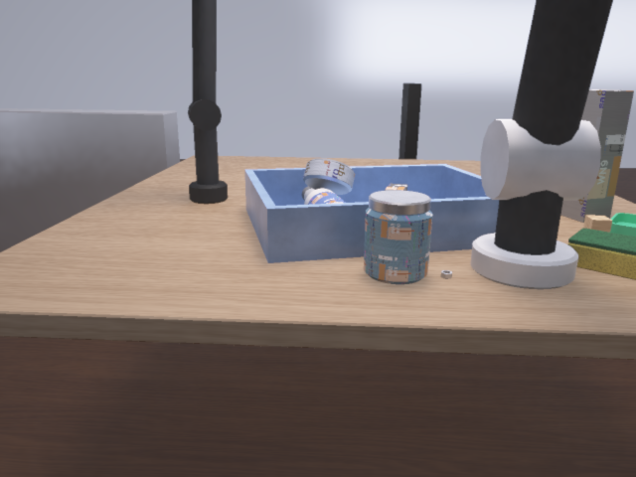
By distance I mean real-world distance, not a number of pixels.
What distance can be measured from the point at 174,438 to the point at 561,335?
1.02 metres

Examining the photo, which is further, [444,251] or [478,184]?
[478,184]

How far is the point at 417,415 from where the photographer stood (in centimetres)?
133.9

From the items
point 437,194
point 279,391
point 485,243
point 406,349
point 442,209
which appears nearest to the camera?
point 406,349

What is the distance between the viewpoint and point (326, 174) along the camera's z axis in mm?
833

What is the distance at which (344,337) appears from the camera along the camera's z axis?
52.3cm

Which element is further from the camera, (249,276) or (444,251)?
(444,251)

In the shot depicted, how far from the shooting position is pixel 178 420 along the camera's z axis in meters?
1.31

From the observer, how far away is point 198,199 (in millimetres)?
993

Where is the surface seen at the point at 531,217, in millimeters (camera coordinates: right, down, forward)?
(253, -25, 607)

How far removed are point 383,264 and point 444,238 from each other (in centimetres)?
16.4

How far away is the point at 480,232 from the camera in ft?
2.44

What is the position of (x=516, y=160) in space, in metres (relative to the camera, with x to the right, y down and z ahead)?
(0.222, -0.087, 0.574)

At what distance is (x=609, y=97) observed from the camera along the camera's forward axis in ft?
2.75

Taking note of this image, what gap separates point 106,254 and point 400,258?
40.3 cm

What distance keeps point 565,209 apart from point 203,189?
675 mm

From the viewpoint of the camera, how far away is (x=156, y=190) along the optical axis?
1.11 m

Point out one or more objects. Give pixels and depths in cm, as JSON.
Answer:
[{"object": "jar", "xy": [397, 237], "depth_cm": 59.4}, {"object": "can", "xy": [329, 176], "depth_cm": 83.2}, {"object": "block", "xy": [597, 223], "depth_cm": 80.6}]
